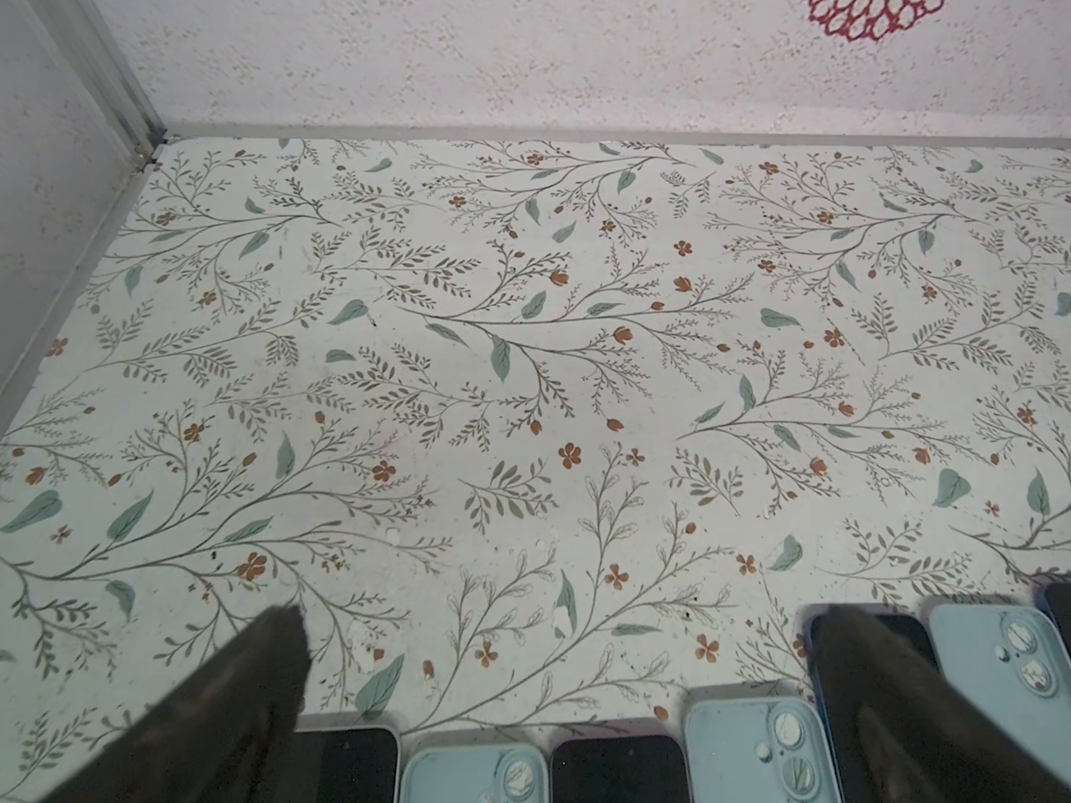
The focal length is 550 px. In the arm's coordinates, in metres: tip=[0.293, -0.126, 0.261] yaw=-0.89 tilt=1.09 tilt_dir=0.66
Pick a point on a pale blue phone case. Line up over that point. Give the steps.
Pale blue phone case: at (759, 766)
Going straight down, the gripper lands at: (539, 716)
Offset right in the picture ≈ 0.117 m
Offset up in the picture ≈ -0.022 m
Picture right, in the arm's axes = (cos(yaw), sin(yaw)) = (cos(-0.89), sin(-0.89)) = (0.629, -0.777)
Picture up, in the arm's axes = (-sin(yaw), cos(yaw)) = (0.777, 0.629)
Move = offset right × picture right + offset up × picture up = 0.117 × (0.629, -0.777) + (-0.022) × (0.777, 0.629) = (0.056, -0.105) m
Target = tip + move = (0.293, -0.126) + (0.056, -0.105) = (0.349, -0.231) m
Length of the move = √(0.056² + (-0.105)²) = 0.119 m
Lined up already (within 0.02 m)? 0.119 ≥ 0.02, so no
